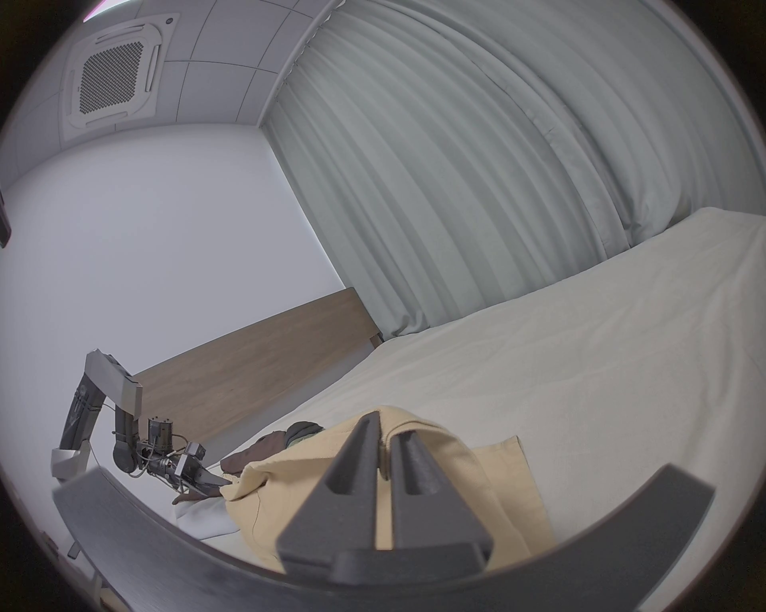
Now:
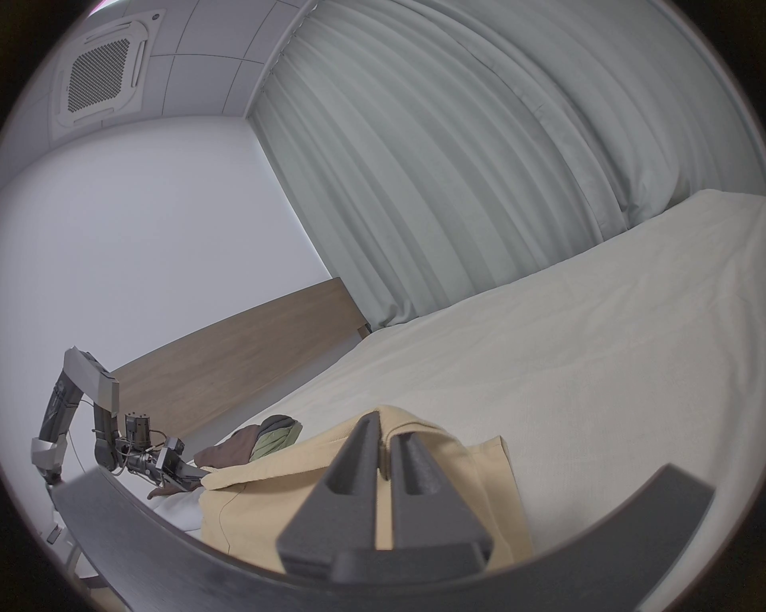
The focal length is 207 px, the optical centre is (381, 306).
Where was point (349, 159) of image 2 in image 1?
[365, 174]
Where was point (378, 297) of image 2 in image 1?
[391, 308]
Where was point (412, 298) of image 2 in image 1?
[424, 309]
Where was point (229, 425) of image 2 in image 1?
[249, 430]
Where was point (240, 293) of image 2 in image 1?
[258, 302]
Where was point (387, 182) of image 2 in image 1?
[403, 198]
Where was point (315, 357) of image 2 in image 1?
[331, 365]
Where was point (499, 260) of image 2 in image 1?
[508, 276]
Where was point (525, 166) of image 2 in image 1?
[535, 187]
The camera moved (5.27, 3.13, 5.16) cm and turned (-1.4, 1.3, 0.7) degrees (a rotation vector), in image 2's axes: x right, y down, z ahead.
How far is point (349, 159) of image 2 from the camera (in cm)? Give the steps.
In image 1: (365, 174)
Lens distortion: too large to triangulate
Estimated depth: about 107.0 cm
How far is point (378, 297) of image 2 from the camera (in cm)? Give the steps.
In image 1: (391, 308)
Lens distortion: small
With the camera's turn undone = (391, 308) rotated by (1.4, -1.3, -0.7) degrees = (386, 303)
Shift in x = 386 - 378 = 8 px, too small to triangulate
Estimated depth: about 130.0 cm
